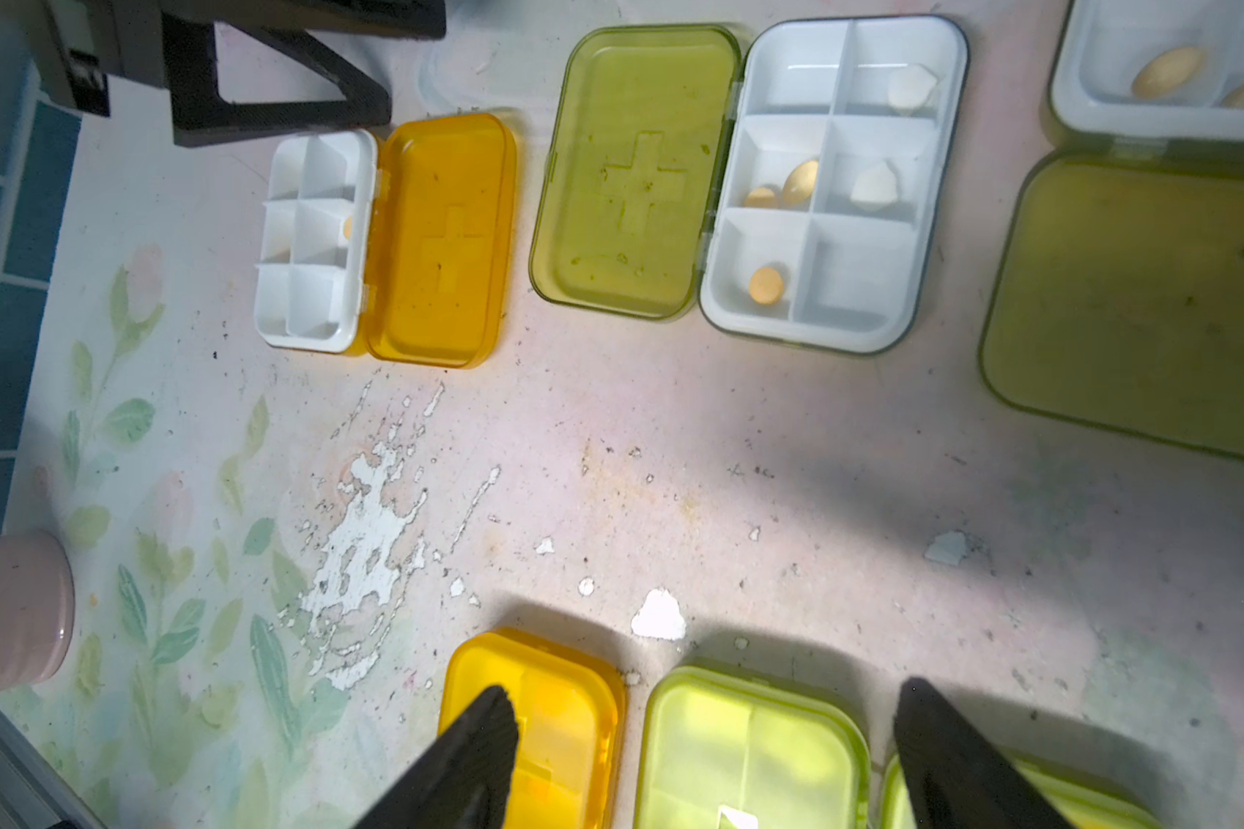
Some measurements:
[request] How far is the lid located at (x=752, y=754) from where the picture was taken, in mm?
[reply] 151 millimeters.
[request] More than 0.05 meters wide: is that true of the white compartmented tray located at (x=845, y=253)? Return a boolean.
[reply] True
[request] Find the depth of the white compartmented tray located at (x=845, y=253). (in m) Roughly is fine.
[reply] 0.16 meters.
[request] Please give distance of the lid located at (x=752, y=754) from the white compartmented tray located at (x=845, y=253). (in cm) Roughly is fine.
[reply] 15 centimeters.
